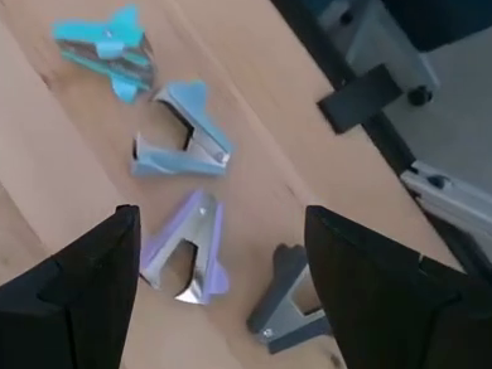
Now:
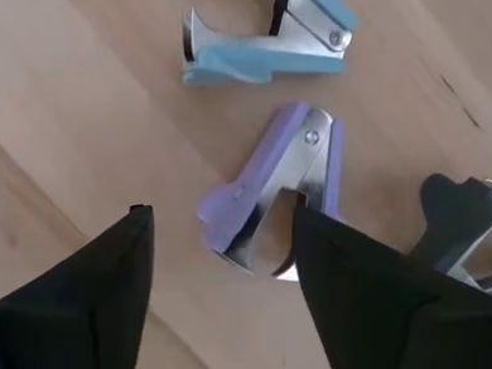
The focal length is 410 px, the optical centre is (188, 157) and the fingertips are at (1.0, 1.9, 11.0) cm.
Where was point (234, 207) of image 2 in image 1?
[152, 249]
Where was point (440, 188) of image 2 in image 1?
[282, 251]
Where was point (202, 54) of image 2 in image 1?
[142, 156]
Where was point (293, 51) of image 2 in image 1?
[195, 159]
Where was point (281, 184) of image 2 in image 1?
[182, 237]
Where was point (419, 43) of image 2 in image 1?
[272, 164]
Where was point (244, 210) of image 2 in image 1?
[158, 250]
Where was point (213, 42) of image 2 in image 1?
[150, 150]
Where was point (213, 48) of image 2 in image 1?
[149, 153]
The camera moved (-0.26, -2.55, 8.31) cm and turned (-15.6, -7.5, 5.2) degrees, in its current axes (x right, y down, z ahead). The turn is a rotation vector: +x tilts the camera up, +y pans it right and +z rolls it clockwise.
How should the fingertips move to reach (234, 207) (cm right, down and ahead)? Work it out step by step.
Match in image 1: (152, 249)
Lens distortion: small
With the camera's turn undone = (152, 249) rotated by (15.6, 7.5, -5.2) degrees = (209, 136)
Parallax in y = 136 - 207 = -71 px
Pixels from centre = 136 - 157 = -21 px
Depth = (focal length * move down - pixels from centre * move ahead) / parallax = (410 * (-2.55) - (-21) * 8.31) / (-71) = (-1045.5 - (-174.51)) / (-71) = -870.99 / (-71) = 12.3 cm
Right of the camera = (x - centre x) * depth / focal length = (234 - 188) * 12.3 / 410 = 1.4 cm
Down from the camera = (y - centre y) * depth / focal length = (207 - 157) * 12.3 / 410 = 1.5 cm
From the fingertips = (right, down, depth) - fingertips = (1.4, 1.5, 12.3) - (1.0, 1.9, 11.0) = (0.4, -0.4, 1.3) cm
Would closing now pinch that exact spot? maybe
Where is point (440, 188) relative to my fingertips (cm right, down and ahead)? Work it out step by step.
Match in image 1: (282, 251)
Lens distortion: small
With the camera's turn undone = (282, 251) rotated by (15.6, 7.5, -5.2) degrees = (341, 128)
Parallax in x = 341 - 440 = -99 px
Pixels from centre = 341 - 188 = 153 px
Depth = (focal length * move right - pixels from centre * move ahead) / parallax = (410 * (-0.26) - 153 * 8.31) / (-99) = (-106.6 - 1271.43) / (-99) = -1378.03 / (-99) = 13.9 cm
Right of the camera = (x - centre x) * depth / focal length = (440 - 188) * 13.9 / 410 = 8.5 cm
Down from the camera = (y - centre y) * depth / focal length = (188 - 157) * 13.9 / 410 = 1.1 cm
From the fingertips = (right, down, depth) - fingertips = (8.5, 1.1, 13.9) - (1.0, 1.9, 11.0) = (7.5, -0.8, 2.9) cm
Would closing now pinch that exact spot? no
